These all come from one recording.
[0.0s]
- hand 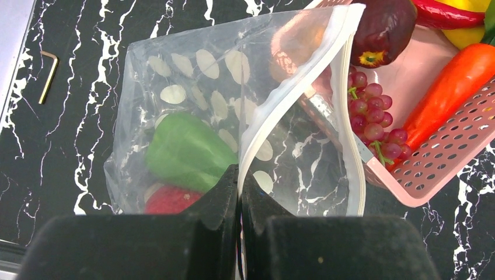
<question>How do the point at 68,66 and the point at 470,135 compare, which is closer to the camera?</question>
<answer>the point at 470,135</answer>
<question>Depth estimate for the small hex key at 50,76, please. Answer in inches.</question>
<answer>11.8 inches</answer>
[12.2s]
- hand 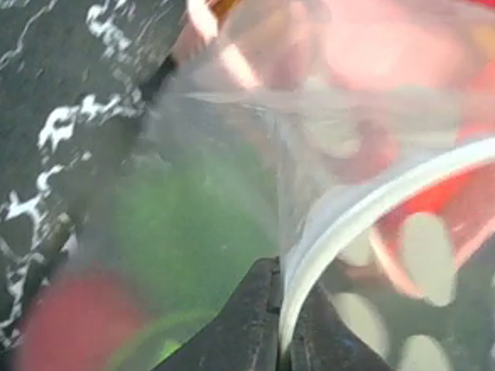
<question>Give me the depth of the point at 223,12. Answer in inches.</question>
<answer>16.8 inches</answer>
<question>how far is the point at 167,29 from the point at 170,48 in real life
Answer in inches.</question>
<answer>0.5 inches</answer>
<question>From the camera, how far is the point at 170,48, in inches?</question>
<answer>18.1 inches</answer>
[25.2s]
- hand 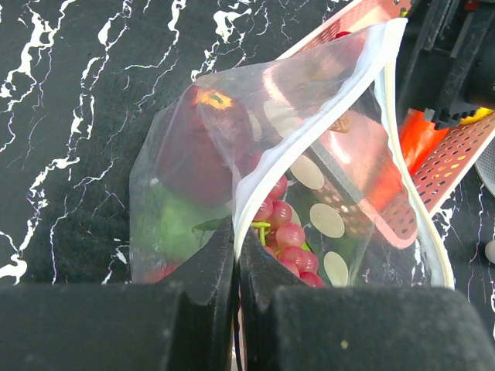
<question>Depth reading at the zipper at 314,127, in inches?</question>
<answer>4.4 inches</answer>
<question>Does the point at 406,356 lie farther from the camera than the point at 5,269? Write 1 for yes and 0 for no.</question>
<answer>0</answer>
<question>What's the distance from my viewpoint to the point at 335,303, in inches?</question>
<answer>1.3 inches</answer>
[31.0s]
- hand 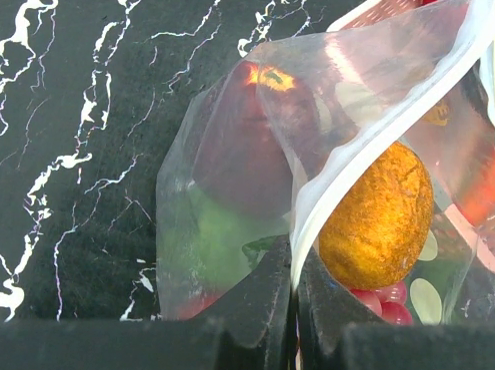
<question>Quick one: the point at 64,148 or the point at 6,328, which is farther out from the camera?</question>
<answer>the point at 64,148</answer>
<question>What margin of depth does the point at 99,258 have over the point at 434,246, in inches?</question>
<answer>5.1 inches</answer>
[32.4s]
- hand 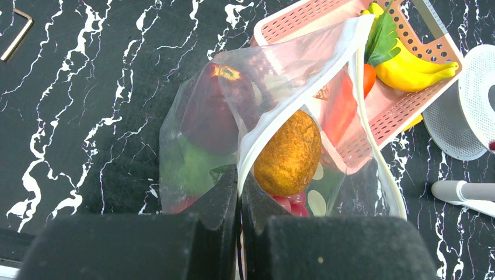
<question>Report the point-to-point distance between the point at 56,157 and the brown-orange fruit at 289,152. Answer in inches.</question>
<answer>10.5 inches</answer>
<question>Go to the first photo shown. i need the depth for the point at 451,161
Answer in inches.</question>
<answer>9.4 inches</answer>
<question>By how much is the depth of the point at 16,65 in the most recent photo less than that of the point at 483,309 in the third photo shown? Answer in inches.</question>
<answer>6.0 inches</answer>
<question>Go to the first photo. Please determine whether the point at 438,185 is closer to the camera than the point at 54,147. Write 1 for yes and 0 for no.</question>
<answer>1</answer>
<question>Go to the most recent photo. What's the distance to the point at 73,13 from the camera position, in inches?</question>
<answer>12.1 inches</answer>
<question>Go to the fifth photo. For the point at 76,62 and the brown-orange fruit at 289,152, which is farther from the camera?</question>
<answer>the point at 76,62</answer>
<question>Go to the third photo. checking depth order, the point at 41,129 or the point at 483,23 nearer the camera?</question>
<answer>the point at 483,23</answer>
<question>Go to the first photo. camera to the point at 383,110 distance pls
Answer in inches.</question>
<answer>11.2 inches</answer>
